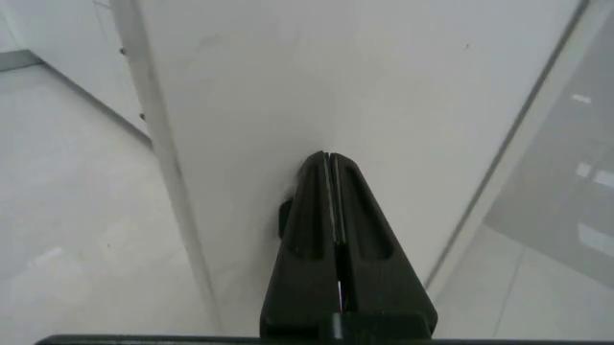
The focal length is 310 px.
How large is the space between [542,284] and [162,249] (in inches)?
46.16

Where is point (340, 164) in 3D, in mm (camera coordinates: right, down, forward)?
(13, -4, 114)

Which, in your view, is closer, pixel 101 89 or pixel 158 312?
pixel 158 312

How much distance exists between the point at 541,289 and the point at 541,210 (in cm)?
24.4

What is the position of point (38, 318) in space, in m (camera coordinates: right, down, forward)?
(-0.641, 0.344, 0.754)

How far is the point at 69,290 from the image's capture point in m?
0.820

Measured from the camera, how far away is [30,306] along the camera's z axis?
0.781m

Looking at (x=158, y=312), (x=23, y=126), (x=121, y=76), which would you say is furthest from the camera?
(x=23, y=126)

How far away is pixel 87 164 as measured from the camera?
126.6 centimetres

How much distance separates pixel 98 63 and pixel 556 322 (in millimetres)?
1687

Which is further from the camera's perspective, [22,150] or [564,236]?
[22,150]

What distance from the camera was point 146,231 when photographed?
1.000 meters

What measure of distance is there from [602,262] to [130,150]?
1707 millimetres

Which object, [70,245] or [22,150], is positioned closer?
[70,245]

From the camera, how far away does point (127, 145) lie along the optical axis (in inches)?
54.67

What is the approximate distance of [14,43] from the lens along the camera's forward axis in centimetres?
171.1

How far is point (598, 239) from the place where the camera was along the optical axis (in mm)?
872

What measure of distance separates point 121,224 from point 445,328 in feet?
3.331

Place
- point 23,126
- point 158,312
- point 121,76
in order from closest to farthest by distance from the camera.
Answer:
1. point 158,312
2. point 121,76
3. point 23,126

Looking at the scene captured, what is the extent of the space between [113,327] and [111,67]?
0.825 meters

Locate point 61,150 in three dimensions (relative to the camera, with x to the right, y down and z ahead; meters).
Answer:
(-1.042, -0.110, 1.335)

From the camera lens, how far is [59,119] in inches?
60.82

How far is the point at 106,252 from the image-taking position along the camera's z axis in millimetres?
926
